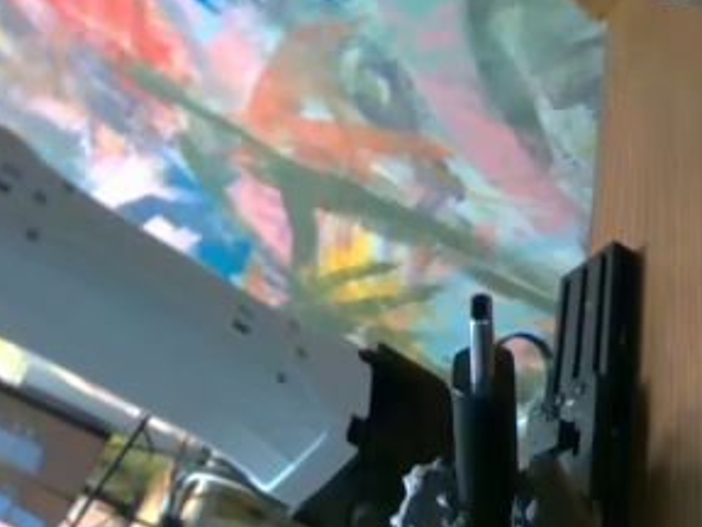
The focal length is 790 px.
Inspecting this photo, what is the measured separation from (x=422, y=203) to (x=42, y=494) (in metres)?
1.470

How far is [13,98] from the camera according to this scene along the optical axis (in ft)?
3.900

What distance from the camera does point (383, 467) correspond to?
1.149 feet

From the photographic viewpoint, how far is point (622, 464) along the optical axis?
0.422 m

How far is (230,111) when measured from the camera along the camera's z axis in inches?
42.52

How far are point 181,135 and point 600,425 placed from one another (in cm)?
85.2

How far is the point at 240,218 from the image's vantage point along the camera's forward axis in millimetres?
1260

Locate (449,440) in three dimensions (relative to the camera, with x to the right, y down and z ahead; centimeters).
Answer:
(4.8, 8.3, 37.4)

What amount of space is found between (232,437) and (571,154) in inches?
28.75

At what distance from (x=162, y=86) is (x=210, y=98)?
68 millimetres

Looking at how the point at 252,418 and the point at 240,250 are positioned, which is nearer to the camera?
the point at 252,418

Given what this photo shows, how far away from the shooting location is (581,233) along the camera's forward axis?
1057 millimetres

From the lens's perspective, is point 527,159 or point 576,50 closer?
point 576,50

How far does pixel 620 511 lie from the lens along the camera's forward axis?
0.407 m

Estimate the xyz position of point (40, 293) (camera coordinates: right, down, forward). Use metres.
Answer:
(-0.108, 0.010, 0.299)

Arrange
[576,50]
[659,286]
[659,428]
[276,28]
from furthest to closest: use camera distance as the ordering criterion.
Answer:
[276,28] → [576,50] → [659,286] → [659,428]

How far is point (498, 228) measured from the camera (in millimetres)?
1102

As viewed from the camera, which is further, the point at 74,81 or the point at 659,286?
the point at 74,81

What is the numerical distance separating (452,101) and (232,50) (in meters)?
0.277

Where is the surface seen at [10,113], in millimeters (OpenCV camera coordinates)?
(-484, -219, 1215)

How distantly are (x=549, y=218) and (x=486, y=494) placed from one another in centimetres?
100.4

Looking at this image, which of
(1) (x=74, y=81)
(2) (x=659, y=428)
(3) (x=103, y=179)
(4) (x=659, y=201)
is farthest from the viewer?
(3) (x=103, y=179)

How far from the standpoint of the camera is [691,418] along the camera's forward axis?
0.395m
